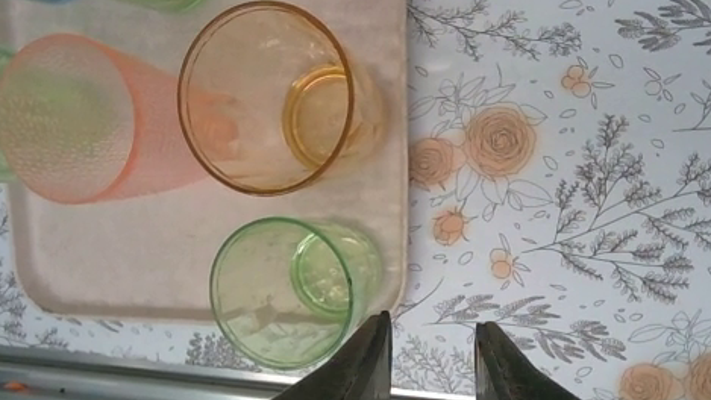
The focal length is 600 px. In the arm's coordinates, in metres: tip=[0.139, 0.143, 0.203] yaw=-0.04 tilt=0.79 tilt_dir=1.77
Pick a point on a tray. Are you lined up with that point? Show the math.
Tray: at (135, 258)
Going straight down, the gripper lands at: (514, 254)
Offset right in the image ≈ -0.243 m
Offset up in the image ≈ -0.009 m
Image right, in the arm's axes = (cos(yaw), sin(yaw)) = (cos(-0.04), sin(-0.04)) = (0.999, -0.040)
Image up, in the arm's axes = (-sin(yaw), cos(yaw)) = (0.040, 0.999)
Move = offset right × image right + offset up × image up = -0.243 × (0.999, -0.040) + (-0.009) × (0.040, 0.999) = (-0.243, 0.001) m
Target = tip + move = (0.139, 0.143) + (-0.243, 0.001) = (-0.104, 0.144) m
Distance to move = √((-0.243)² + 0.001²) = 0.243 m
Lined up (within 0.02 m)? 0.243 ≥ 0.02, so no
